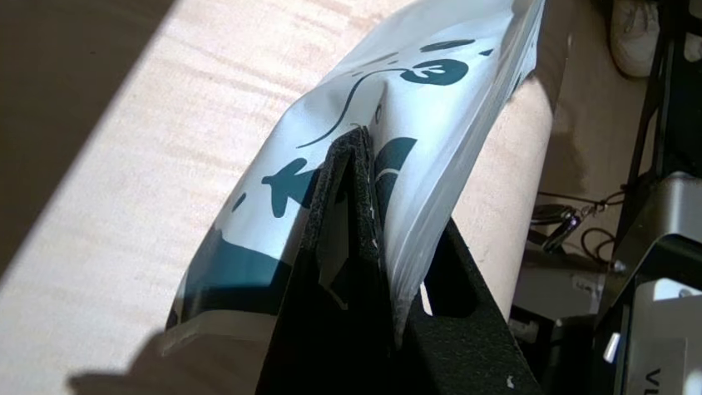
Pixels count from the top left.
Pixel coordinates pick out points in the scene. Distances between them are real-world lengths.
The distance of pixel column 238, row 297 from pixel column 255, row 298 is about 0.005 m.
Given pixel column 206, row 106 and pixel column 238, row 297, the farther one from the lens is pixel column 206, row 106.
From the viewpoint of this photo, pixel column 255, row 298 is 0.129 m away.
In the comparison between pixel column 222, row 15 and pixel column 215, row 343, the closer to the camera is pixel column 215, row 343.
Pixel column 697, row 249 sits 0.396 m from the camera.
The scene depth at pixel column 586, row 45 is 1.260 m.
